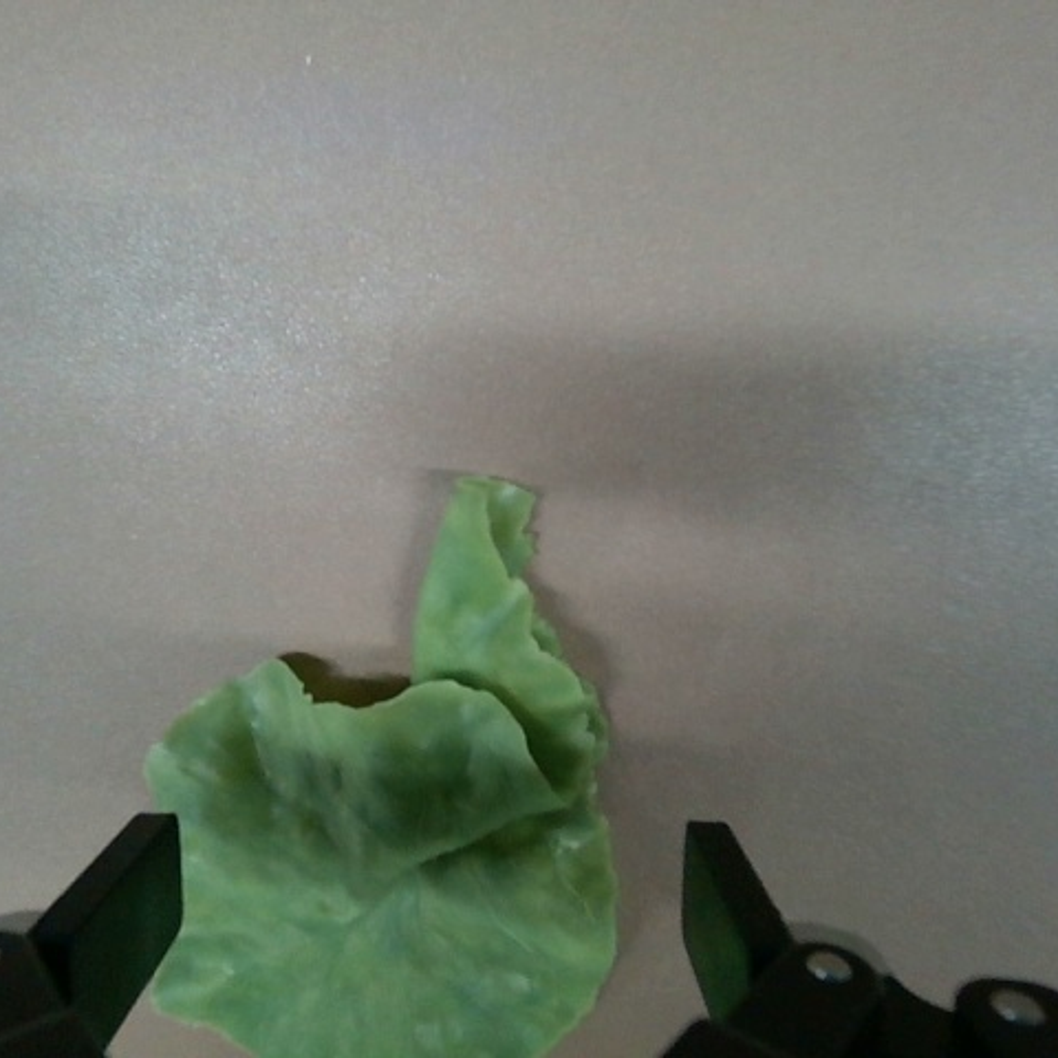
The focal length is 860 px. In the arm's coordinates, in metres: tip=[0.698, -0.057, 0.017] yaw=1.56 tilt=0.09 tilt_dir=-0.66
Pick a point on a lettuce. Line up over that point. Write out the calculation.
Lettuce: at (400, 882)
Spot straight below the gripper: (437, 844)
Offset right in the image ≈ -0.009 m
Offset up in the image ≈ -0.013 m
Image right, in the arm's axes = (cos(yaw), sin(yaw)) = (cos(1.56), sin(1.56)) = (0.011, 1.000)
Image up, in the arm's axes = (-sin(yaw), cos(yaw)) = (-1.000, 0.011)
Move = offset right × image right + offset up × image up = -0.009 × (0.011, 1.000) + (-0.013) × (-1.000, 0.011) = (0.013, -0.009) m
New position = tip + move = (0.698, -0.057) + (0.013, -0.009) = (0.711, -0.066) m
Length of the move = √(0.013² + (-0.009)²) = 0.016 m
Already lined up (within 0.02 m)? 0.016 < 0.02, so yes
